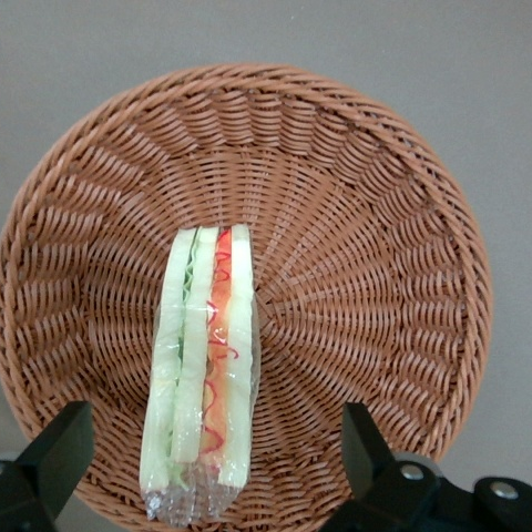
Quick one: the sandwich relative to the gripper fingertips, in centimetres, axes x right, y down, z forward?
-1.2, -0.4, 4.4
